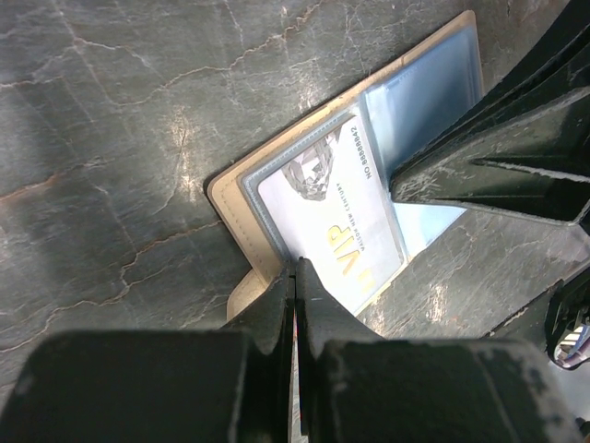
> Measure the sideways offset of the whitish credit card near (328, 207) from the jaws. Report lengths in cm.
right by 1.4 cm
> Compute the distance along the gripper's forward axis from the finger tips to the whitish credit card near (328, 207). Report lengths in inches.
1.0 in
